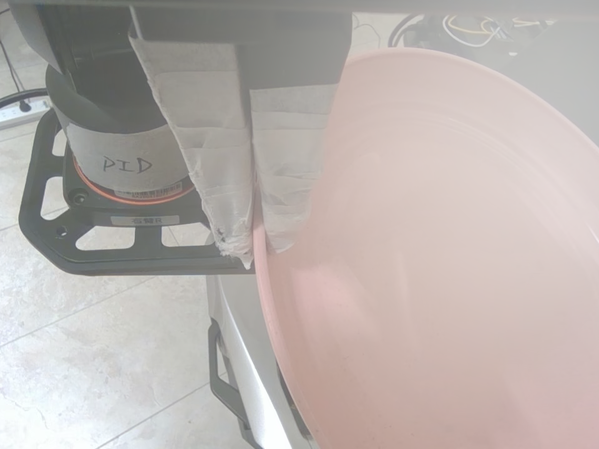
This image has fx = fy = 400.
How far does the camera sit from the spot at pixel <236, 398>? 78.0 cm
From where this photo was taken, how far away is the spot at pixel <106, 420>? 88.4 cm
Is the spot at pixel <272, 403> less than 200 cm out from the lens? Yes
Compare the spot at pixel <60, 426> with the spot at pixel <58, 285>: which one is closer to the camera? The spot at pixel <60, 426>
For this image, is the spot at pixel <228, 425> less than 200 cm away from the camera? Yes
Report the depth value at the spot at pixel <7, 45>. 147.5 cm
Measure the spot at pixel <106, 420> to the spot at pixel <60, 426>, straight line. 9.4 cm
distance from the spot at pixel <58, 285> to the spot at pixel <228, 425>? 56.2 cm
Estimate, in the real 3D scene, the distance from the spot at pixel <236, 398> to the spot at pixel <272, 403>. 8.4 cm
